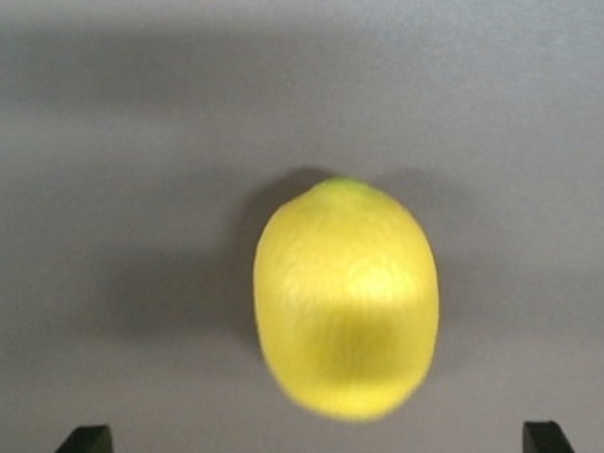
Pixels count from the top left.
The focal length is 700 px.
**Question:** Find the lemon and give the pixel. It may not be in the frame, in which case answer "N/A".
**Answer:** (346, 299)

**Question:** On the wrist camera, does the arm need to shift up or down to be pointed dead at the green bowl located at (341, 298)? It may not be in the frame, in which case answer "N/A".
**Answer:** N/A

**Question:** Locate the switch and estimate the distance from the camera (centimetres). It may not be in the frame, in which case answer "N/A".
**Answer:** N/A

